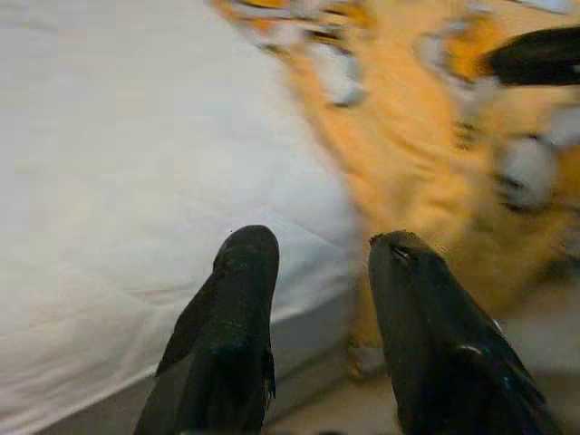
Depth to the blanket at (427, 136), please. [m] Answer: 0.443
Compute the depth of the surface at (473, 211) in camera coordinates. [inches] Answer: 18.3
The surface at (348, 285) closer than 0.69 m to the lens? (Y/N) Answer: Y
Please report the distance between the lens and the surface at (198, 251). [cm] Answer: 36.4
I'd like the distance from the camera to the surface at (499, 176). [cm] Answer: 48.0
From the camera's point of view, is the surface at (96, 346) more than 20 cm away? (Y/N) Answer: Y
